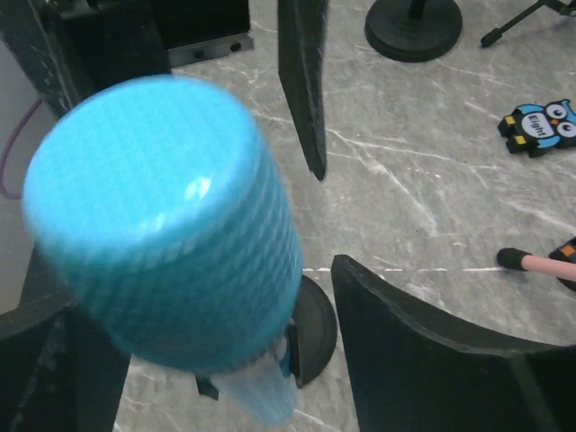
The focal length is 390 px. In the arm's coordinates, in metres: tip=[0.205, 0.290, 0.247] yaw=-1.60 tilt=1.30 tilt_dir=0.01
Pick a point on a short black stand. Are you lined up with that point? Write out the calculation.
Short black stand: at (413, 29)
Going straight down, the gripper lands at: (283, 340)
Gap right in the picture ≈ 0.170 m
Gap up in the picture ≈ 0.355 m
Picture right, in the arm's axes = (cos(yaw), sin(yaw)) = (cos(-1.60), sin(-1.60)) = (-0.029, -1.000)
Picture up, in the arm's axes = (-sin(yaw), cos(yaw)) = (1.000, -0.029)
Move = gap right * picture right + gap up * picture up = 0.170 * (-0.029, -1.000) + 0.355 * (1.000, -0.029) = (0.350, -0.180) m
Goal = tip + move = (0.205, 0.290) + (0.350, -0.180) = (0.555, 0.110) m
Distance to move = sqrt(0.350^2 + (-0.180)^2) = 0.394 m
Lined up (within 0.02 m)? 0.394 >= 0.02, so no
